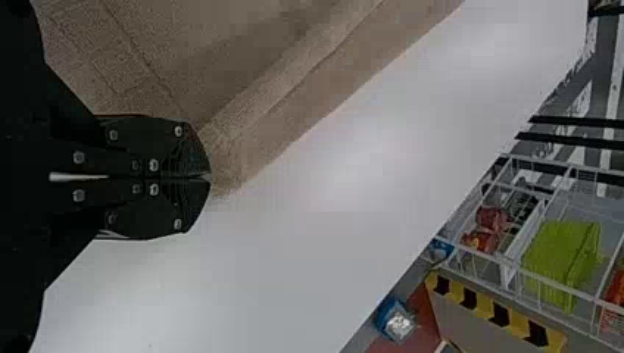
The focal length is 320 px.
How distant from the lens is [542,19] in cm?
63.9

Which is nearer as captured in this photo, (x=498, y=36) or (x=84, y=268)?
(x=84, y=268)

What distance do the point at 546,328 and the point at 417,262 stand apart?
29.16 inches

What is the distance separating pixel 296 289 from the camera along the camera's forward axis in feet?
1.229

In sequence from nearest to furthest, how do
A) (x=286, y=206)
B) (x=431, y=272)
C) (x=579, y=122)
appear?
(x=286, y=206)
(x=579, y=122)
(x=431, y=272)

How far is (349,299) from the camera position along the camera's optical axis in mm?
437

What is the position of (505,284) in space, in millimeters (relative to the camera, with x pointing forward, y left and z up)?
(1867, -1111, -646)

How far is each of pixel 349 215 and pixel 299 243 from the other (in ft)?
0.258

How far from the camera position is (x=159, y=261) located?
0.269 metres

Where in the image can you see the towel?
(243, 81)

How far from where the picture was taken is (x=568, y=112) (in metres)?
3.462

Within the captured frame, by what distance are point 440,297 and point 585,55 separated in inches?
124.31

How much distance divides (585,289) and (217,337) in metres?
1.693

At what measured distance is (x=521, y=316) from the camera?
1.784 meters

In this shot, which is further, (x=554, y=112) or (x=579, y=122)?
(x=554, y=112)

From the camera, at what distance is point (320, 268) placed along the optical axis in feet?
1.283

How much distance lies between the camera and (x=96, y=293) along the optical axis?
0.244m

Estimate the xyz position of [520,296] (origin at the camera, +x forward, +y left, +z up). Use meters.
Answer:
(1.439, -0.924, -0.551)
